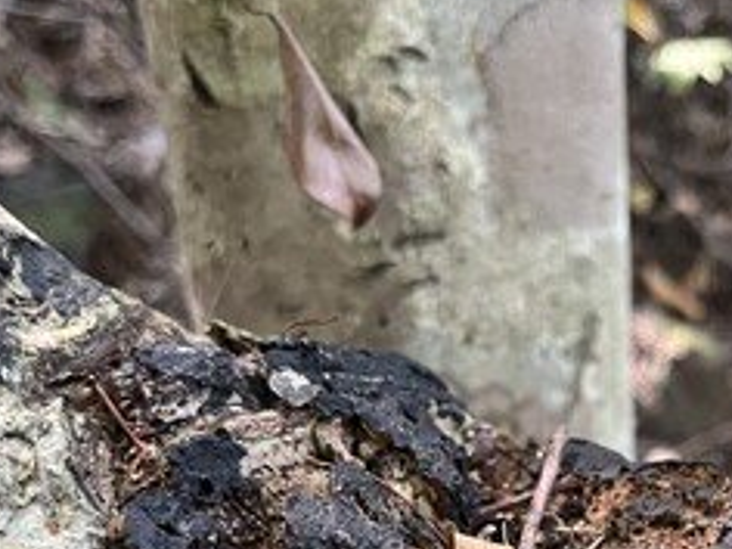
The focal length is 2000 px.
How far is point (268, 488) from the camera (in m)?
0.432
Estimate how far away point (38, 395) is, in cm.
42.4
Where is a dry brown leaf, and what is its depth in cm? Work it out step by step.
Location: (324, 141)
Endpoints: (271, 13), (361, 224)
Span in the image = √((361 - 271)² + (224 - 13)²) = 229 px
Physical span ≈ 6.3 cm
Distance from the camera = focal length × physical span / span in the image = 2000 × 6.3 / 229 = 55.0 cm
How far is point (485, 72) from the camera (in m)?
0.565
